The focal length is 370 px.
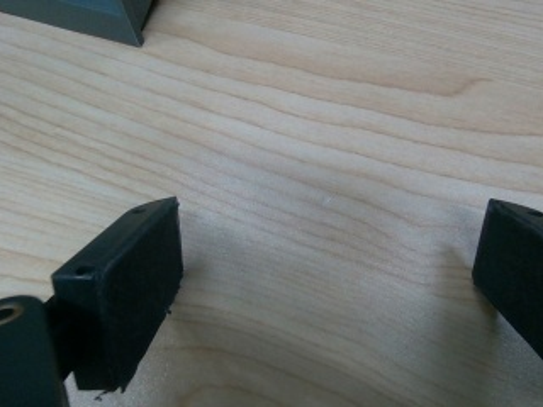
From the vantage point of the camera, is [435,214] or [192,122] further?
[192,122]

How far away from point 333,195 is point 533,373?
0.225 ft

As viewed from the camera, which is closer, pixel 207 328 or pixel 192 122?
pixel 207 328

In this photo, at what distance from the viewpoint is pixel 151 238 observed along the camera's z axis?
7.6 centimetres

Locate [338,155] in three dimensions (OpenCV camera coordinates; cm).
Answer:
(2.2, -1.6, 11.9)

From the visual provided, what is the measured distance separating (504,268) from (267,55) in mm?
110

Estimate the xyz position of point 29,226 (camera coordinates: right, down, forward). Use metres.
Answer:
(-0.072, 0.007, 0.114)

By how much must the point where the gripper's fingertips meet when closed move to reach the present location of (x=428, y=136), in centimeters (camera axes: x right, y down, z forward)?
(3.8, -2.9, 0.9)

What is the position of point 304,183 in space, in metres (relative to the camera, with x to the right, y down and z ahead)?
(0.010, -0.006, 0.115)

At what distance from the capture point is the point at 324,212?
4.34 inches

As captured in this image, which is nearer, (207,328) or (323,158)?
(207,328)

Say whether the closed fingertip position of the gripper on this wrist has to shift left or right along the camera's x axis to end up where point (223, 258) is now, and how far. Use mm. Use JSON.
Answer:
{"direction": "left", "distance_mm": 29}

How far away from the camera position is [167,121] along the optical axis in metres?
0.130

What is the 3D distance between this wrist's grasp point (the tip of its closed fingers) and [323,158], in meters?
0.022

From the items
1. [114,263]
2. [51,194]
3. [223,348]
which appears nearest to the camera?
[114,263]

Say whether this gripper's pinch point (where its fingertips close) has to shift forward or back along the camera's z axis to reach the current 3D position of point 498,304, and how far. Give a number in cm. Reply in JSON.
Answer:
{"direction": "back", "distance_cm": 3.2}

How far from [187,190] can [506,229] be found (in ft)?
0.285

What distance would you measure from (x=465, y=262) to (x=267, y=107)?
81mm

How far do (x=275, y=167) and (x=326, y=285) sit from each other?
0.135 feet

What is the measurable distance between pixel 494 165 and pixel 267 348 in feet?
0.296

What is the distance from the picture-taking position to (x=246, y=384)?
0.297ft

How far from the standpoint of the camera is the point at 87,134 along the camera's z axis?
5.08 inches

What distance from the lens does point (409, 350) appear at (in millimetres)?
91

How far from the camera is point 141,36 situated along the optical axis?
0.484 ft

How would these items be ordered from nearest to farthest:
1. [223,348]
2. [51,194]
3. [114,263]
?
[114,263]
[223,348]
[51,194]

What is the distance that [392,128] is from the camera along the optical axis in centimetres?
12.3

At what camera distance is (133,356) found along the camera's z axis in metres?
0.069
